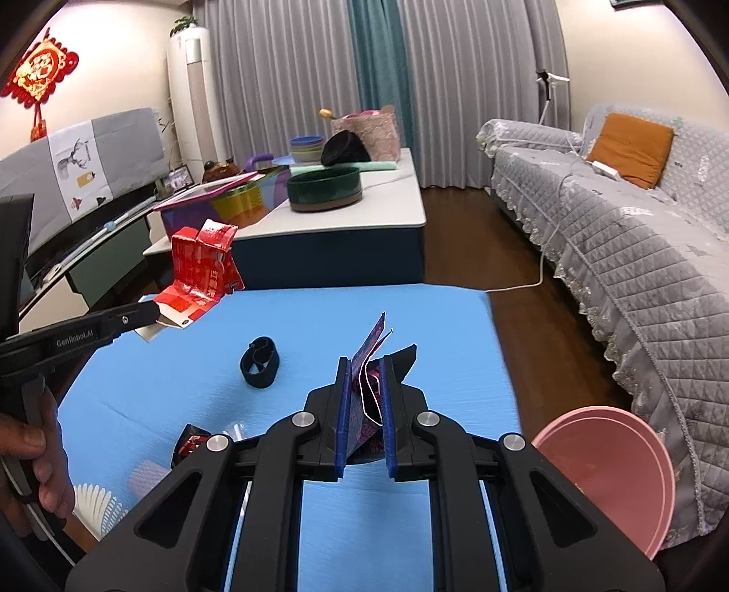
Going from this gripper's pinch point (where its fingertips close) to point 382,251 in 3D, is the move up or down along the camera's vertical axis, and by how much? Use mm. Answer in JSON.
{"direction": "up", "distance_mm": 107}

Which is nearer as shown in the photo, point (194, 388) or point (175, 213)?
point (194, 388)

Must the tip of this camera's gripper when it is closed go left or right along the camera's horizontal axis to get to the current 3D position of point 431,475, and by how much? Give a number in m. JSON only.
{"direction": "right", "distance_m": 0.017}

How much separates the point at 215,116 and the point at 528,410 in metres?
2.503

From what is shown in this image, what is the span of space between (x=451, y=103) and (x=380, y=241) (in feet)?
6.428

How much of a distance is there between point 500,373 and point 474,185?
2144 millimetres

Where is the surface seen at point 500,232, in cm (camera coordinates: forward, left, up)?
(133.0, -72.4, 35.2)

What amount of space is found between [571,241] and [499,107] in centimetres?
162.2

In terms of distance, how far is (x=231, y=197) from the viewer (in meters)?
0.428

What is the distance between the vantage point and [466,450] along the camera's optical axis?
62mm

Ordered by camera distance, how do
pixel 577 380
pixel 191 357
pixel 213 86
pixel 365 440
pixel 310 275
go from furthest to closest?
pixel 213 86
pixel 577 380
pixel 310 275
pixel 191 357
pixel 365 440

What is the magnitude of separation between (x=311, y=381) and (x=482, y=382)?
0.187 meters

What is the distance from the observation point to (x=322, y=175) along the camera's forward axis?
0.534 meters

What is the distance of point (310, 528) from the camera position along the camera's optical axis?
168mm

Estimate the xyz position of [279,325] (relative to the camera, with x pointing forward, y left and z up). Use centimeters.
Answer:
(38.7, 12.2, -3.8)

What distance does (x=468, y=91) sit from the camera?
1566 millimetres

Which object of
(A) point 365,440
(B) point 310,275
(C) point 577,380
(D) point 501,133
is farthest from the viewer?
(D) point 501,133

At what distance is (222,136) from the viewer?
1757 millimetres

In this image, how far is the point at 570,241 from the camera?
704 mm

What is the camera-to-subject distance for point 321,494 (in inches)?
7.64

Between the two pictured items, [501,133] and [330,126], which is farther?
[330,126]

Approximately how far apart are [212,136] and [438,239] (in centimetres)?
177.7

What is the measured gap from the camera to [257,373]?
0.940 ft

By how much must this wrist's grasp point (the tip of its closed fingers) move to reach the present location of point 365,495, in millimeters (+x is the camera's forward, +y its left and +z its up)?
(63, 0, -127)

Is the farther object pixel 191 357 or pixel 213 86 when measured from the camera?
pixel 213 86

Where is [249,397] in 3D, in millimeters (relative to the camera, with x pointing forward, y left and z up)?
(287, 131, -113)

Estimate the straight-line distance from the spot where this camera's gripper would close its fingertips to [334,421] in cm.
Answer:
5.2
